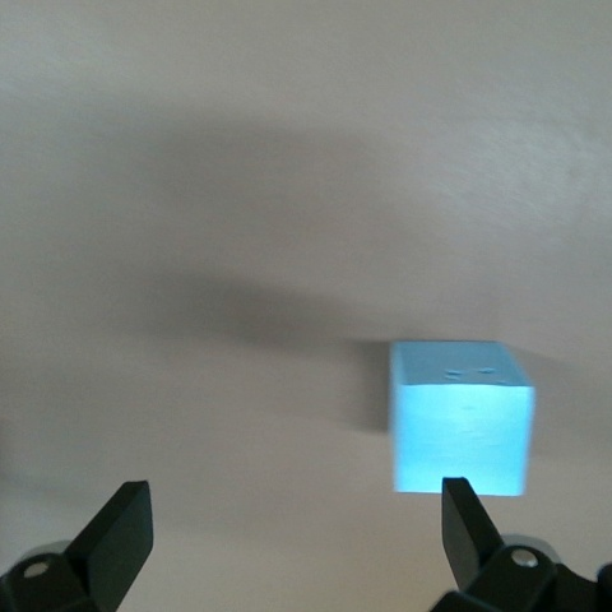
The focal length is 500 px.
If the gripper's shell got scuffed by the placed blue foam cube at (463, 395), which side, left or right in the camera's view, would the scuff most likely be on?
Right
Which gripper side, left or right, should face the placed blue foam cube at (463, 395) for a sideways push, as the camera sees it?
Right
